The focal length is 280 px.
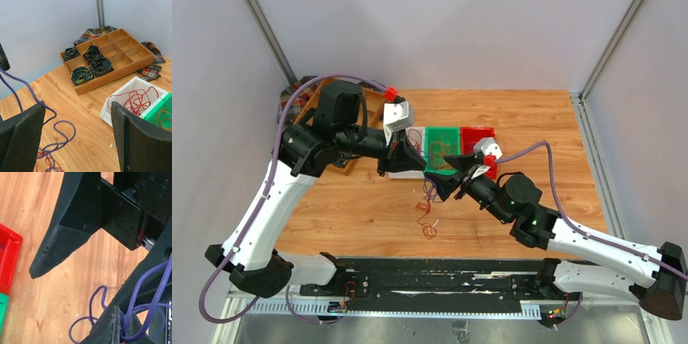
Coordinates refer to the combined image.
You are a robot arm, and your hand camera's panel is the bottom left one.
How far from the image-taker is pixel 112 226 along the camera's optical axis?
0.24 m

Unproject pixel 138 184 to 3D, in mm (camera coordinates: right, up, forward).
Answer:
(36, 49, 191)

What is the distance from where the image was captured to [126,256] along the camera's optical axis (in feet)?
1.92

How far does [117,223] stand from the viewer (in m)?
0.24

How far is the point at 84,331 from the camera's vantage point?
520 mm

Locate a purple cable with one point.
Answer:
[149, 292]

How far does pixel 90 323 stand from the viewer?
0.53 meters

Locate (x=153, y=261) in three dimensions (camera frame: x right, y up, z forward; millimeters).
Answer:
(42, -2, 172)

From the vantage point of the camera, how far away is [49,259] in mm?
224

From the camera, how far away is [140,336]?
0.327 ft

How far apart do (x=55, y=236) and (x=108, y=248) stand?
1.264 feet

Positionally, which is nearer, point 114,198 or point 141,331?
point 141,331

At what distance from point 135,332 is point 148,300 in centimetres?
9.8

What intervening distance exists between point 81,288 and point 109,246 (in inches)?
4.27

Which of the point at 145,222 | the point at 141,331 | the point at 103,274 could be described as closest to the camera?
the point at 141,331

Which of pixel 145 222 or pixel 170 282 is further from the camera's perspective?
pixel 145 222

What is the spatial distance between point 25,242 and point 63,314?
0.557 ft

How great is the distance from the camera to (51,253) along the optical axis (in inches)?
8.74
